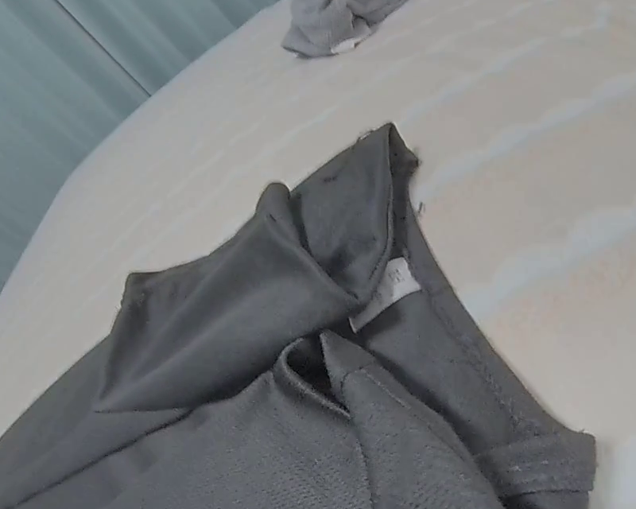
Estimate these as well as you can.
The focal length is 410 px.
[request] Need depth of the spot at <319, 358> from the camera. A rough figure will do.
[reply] Roughly 148 mm.
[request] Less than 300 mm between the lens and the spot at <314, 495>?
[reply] Yes.
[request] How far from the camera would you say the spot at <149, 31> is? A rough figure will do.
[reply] Roughly 1516 mm.
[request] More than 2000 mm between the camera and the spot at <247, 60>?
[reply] No.
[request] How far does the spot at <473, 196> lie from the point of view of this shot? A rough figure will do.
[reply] Roughly 172 mm.
